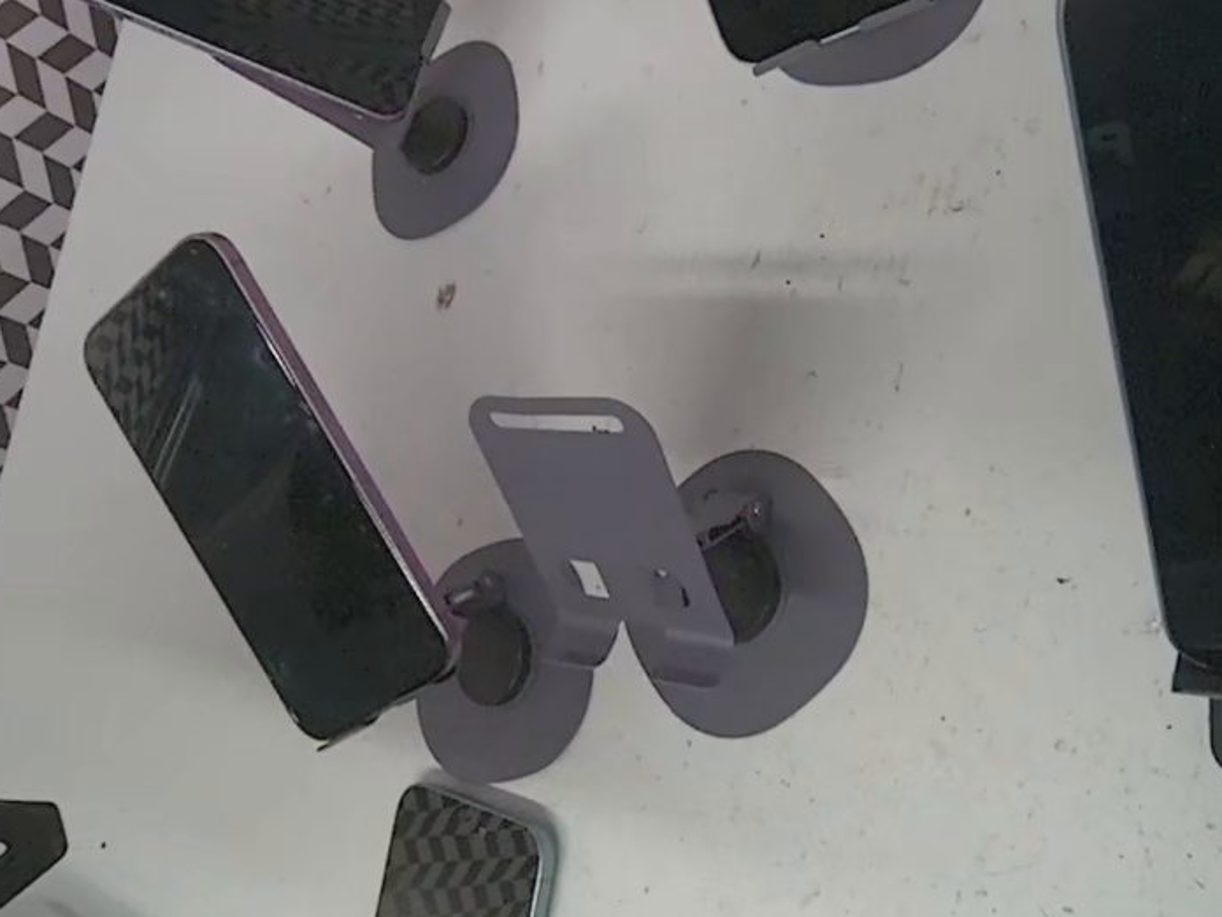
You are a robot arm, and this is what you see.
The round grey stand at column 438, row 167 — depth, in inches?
~19.5 in
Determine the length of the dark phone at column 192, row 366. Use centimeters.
~14.7 cm
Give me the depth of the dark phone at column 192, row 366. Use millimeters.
~367 mm
